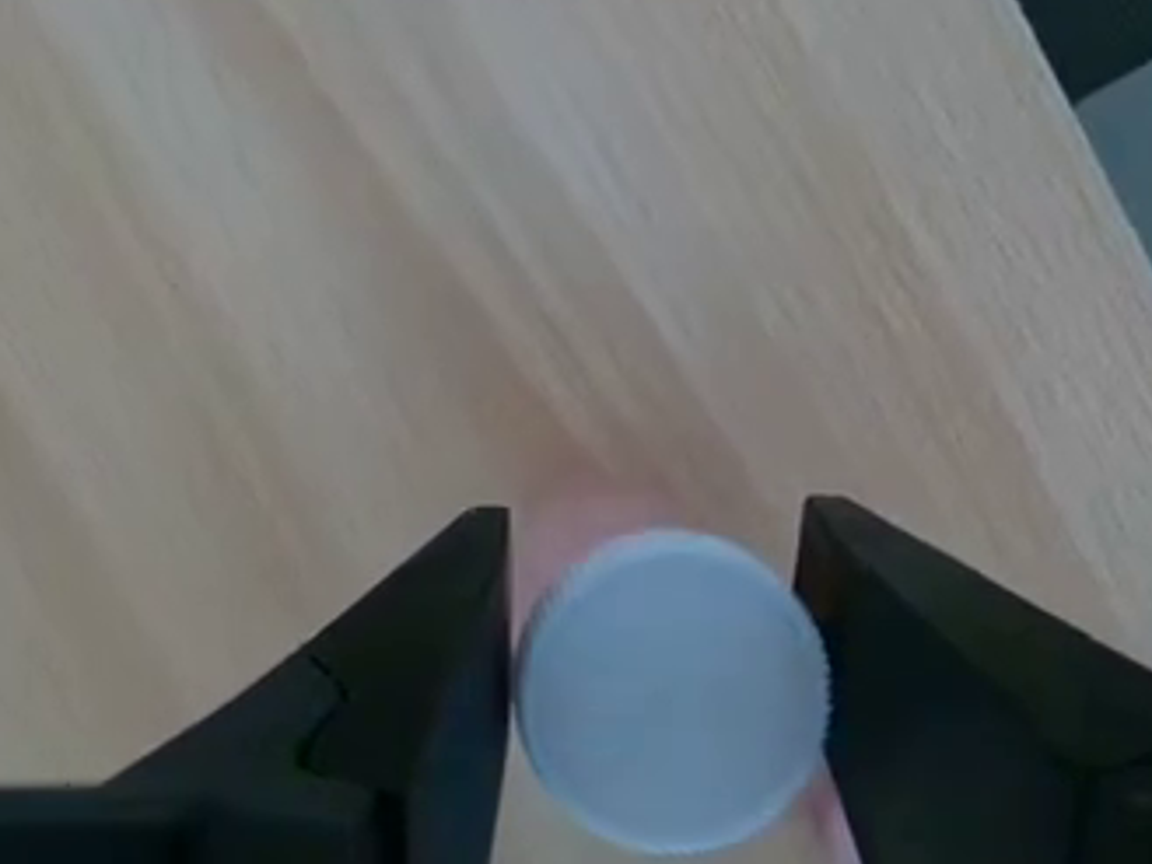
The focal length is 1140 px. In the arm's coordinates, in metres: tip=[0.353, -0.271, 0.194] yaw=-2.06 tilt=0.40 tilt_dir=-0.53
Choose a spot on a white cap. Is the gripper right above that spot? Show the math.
White cap: pixel (667, 652)
Spot straight below the gripper: (659, 552)
Offset right in the image ≈ -0.001 m
Offset up in the image ≈ -0.005 m
Image right, in the arm's axes = (cos(yaw), sin(yaw)) = (cos(-2.06), sin(-2.06)) = (-0.470, -0.883)
Image up, in the arm's axes = (-sin(yaw), cos(yaw)) = (0.883, -0.470)
Move = offset right × image right + offset up × image up = -0.001 × (-0.470, -0.883) + (-0.005) × (0.883, -0.470) = (-0.004, 0.003) m
Target = tip + move = (0.353, -0.271) + (-0.004, 0.003) = (0.349, -0.268) m
Length of the move = √((-0.004)² + 0.003²) = 0.005 m
Lined up (within 0.02 m)? 0.005 < 0.02, so yes
